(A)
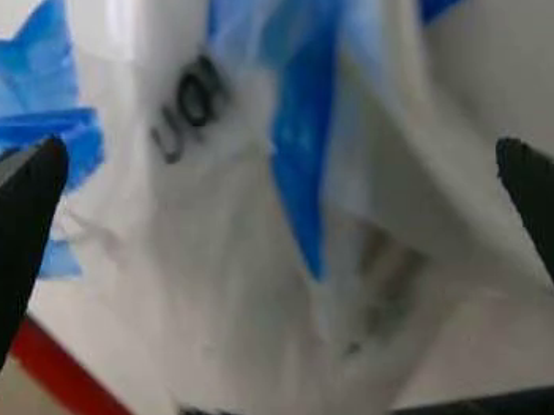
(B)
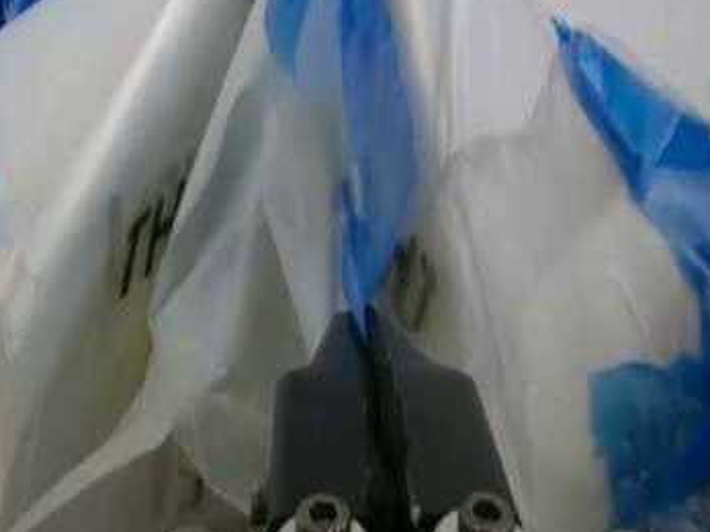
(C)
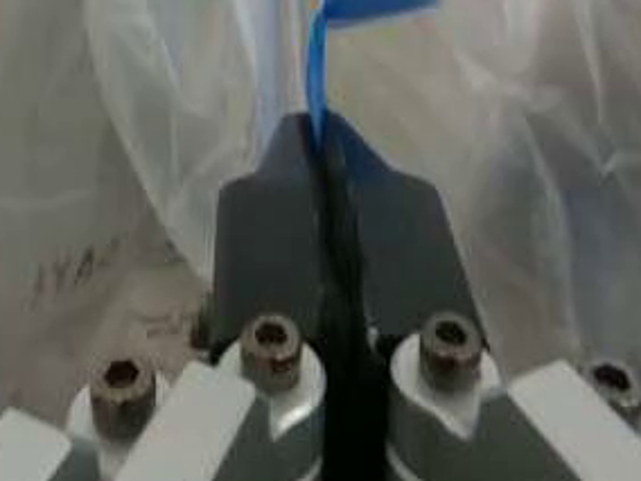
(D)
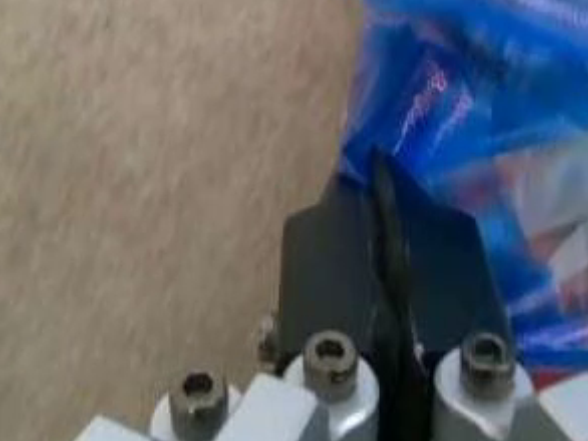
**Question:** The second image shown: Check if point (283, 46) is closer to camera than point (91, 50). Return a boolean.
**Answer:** true

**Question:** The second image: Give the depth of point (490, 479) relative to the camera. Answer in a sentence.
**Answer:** The camera is 9.6 centimeters from point (490, 479).

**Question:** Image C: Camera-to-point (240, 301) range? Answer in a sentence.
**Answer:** It's 9.5 centimeters away.

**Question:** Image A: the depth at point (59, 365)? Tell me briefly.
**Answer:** Somewhere near 98.8 centimeters.

